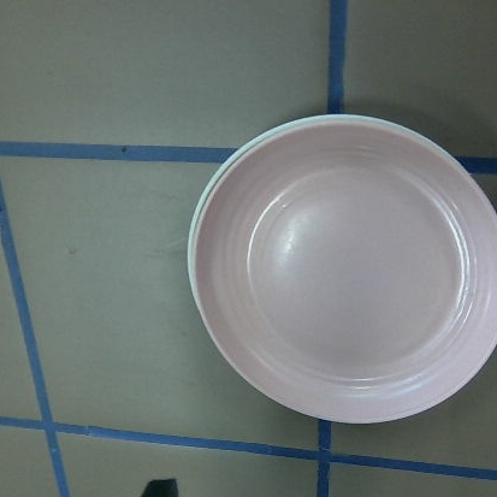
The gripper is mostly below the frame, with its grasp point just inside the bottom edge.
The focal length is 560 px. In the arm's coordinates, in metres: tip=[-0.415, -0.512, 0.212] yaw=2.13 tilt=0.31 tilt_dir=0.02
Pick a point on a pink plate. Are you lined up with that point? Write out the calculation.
Pink plate: pixel (349, 265)
Where the gripper would land: (373, 251)
Offset right in the picture ≈ -0.016 m
Offset up in the picture ≈ -0.011 m
Picture right, in the arm's axes = (cos(yaw), sin(yaw)) = (cos(2.13), sin(2.13)) = (-0.531, 0.848)
Picture up, in the arm's axes = (-sin(yaw), cos(yaw)) = (-0.848, -0.531)
Move = offset right * picture right + offset up * picture up = -0.016 * (-0.531, 0.848) + (-0.011) * (-0.848, -0.531) = (0.018, -0.008) m
New position = tip + move = (-0.415, -0.512) + (0.018, -0.008) = (-0.397, -0.520) m
Length of the move = sqrt(0.018^2 + (-0.008)^2) = 0.01970 m
Lined up (within 0.02 m)? 0.01970 < 0.02, so yes
